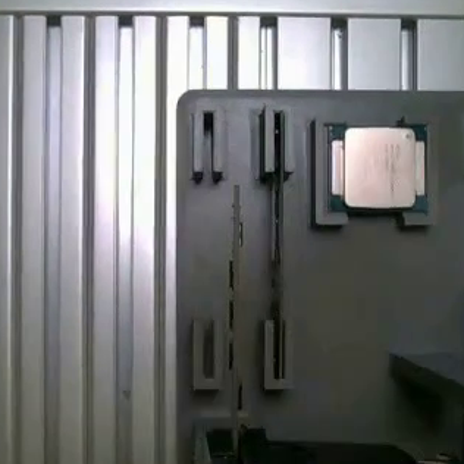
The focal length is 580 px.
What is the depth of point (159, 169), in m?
0.32
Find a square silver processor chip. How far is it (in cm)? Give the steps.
Location: (376, 163)
Opposite edges: (332, 168), (420, 168)
Apparent span = 420 - 332 = 88 px
True span ≈ 4.6 cm
Distance from the camera = focal length × true span / apparent span = 580 × 4.6 / 88 = 30.3 cm
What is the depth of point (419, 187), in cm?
30.3
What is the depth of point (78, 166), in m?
0.32
